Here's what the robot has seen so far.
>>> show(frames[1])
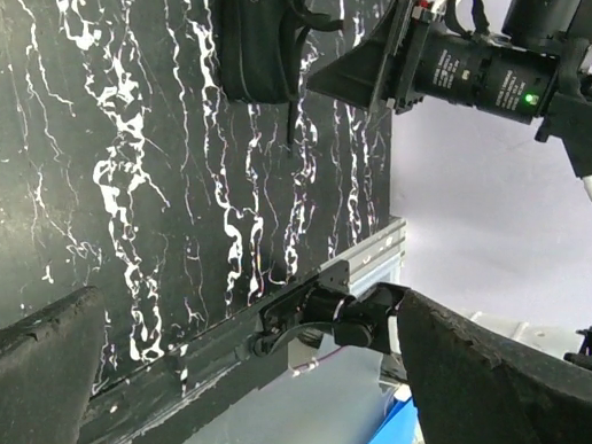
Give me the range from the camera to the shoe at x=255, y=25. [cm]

48.2

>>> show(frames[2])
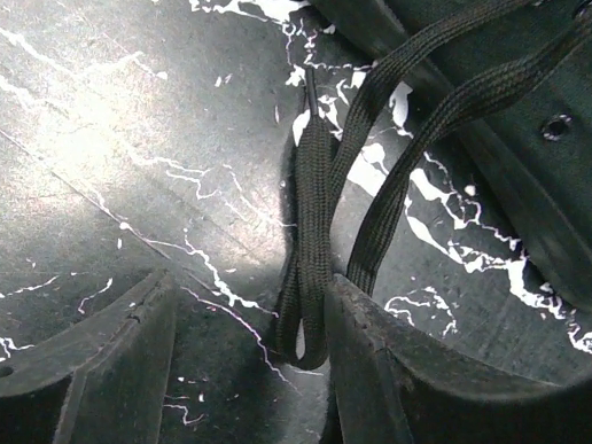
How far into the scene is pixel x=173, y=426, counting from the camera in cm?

15.1

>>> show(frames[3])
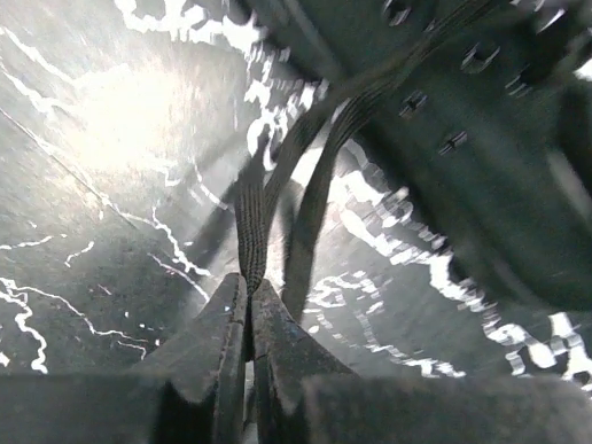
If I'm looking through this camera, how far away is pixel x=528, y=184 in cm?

18.5

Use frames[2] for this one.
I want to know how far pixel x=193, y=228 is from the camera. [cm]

15.4

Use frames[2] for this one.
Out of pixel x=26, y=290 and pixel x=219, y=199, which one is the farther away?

pixel x=219, y=199

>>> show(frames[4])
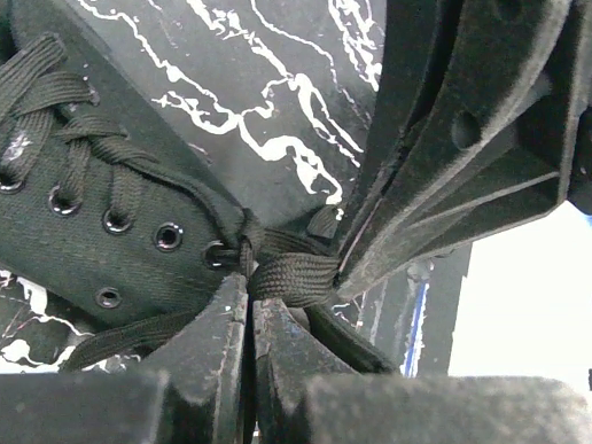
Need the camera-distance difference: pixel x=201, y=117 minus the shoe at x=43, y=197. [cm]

9.9

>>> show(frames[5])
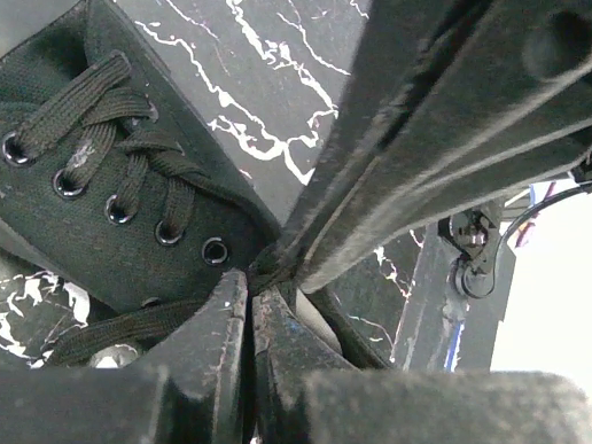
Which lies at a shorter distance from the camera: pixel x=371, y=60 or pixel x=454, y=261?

pixel x=371, y=60

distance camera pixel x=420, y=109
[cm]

9.1

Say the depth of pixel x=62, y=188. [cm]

13.6

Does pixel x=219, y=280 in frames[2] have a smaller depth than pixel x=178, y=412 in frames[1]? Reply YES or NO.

YES

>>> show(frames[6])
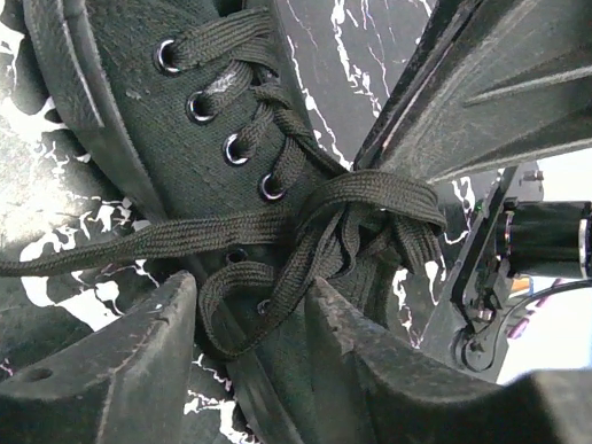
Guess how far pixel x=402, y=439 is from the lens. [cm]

5.4

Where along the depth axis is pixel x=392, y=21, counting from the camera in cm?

30.4

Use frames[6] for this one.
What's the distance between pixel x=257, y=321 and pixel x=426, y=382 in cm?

9.6

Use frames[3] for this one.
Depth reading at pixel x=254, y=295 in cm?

12.8

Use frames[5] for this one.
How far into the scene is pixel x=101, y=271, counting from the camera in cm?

14.7

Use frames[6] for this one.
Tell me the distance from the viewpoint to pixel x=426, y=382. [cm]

7.1

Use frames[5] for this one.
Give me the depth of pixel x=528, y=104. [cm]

8.0

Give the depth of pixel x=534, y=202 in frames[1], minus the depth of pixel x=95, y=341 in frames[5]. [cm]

60.3

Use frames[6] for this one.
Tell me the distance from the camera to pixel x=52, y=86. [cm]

13.8

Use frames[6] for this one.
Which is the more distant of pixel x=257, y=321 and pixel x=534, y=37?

pixel x=257, y=321

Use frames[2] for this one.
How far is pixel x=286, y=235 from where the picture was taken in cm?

16.5

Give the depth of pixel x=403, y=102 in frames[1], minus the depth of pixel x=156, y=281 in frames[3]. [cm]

26.3

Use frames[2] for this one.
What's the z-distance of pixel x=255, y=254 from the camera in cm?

16.1

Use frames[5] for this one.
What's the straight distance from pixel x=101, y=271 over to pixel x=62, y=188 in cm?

2.8

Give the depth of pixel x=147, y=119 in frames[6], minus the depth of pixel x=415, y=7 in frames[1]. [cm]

-28.2

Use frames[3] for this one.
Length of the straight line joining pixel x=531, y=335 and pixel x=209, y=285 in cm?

16.3

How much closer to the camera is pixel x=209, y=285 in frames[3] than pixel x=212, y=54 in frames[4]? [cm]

4.3

